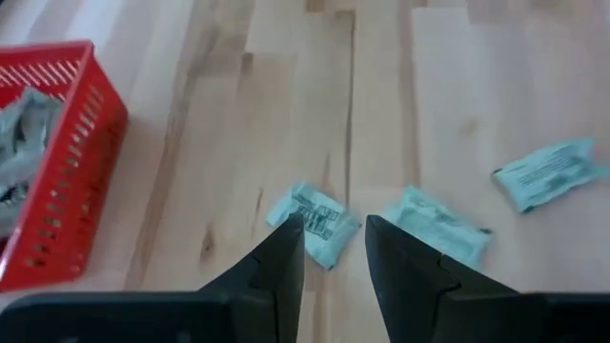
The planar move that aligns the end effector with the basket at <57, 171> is 145 millimetres to the left and 1 millimetre up.
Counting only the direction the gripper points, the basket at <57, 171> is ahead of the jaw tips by 58 millimetres.
